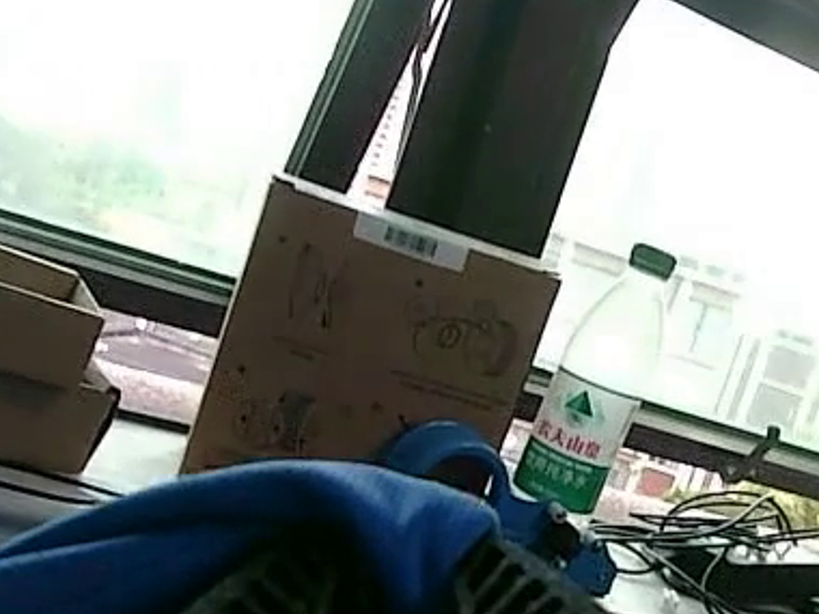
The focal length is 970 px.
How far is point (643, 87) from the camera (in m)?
0.804
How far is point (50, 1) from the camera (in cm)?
71.3
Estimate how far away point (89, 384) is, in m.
0.495
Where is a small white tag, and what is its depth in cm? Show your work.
Position in the image: (410, 242)
Endpoints: (357, 222), (465, 260)
Apparent size = sqrt((465 - 357)^2 + (260 - 222)^2) = 114 px
Physical size ≈ 6.3 cm
Distance from the camera = focal length * physical size / apparent size = 970 * 6.3 / 114 = 53.6 cm
